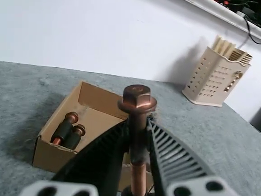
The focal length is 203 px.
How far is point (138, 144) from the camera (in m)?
0.12
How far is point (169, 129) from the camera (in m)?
0.46
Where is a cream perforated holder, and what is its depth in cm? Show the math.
Location: (219, 77)
Edge pixels: (197, 104), (235, 46)
Apparent size = √((235 - 197)² + (104 - 46)²) = 69 px
True size ≈ 22.8 cm
Distance = focal length × true size / apparent size = 203 × 22.8 / 69 = 67.1 cm
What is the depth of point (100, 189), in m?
0.08
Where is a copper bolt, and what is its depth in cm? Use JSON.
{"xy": [137, 103], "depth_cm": 11.2}
